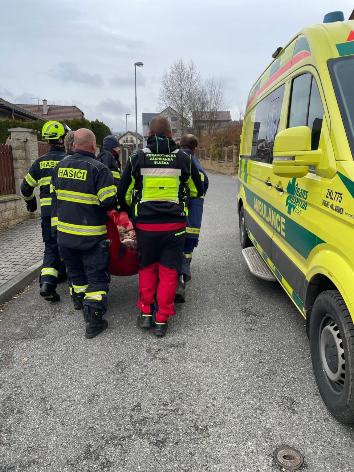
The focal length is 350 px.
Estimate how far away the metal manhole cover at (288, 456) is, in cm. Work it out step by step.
Edges: (273, 458), (303, 458)
Actual span ≈ 17.0 cm
Span in the image = 303 − 273 = 30 px
Depth = focal length × actual span ÷ span in the image = 350 × 17.0 ÷ 30 = 198.3 cm
